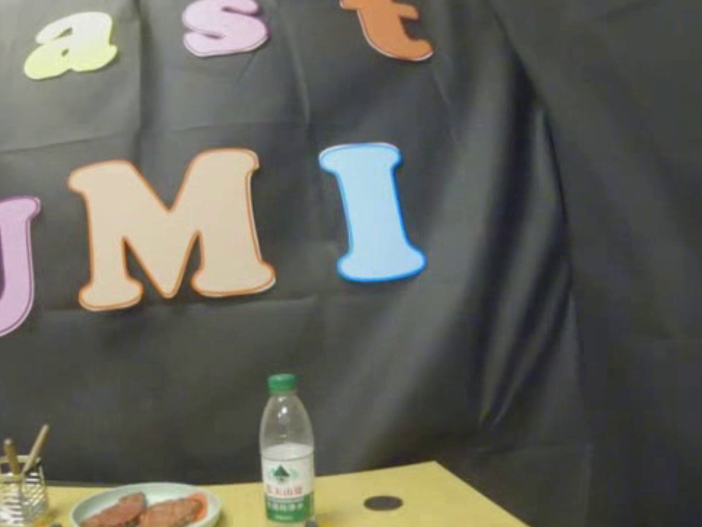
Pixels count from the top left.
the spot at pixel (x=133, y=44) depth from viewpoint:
0.95 m.
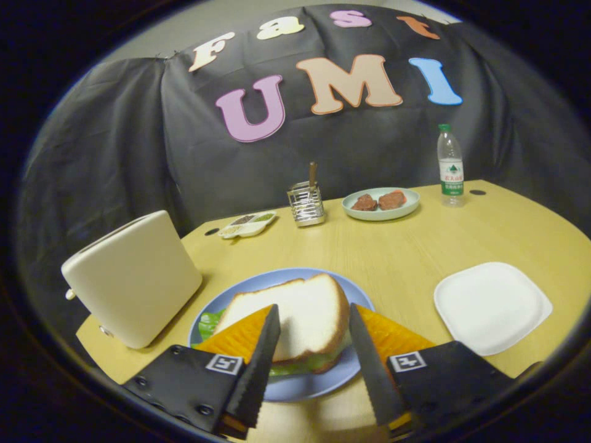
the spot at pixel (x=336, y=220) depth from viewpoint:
0.51 m.
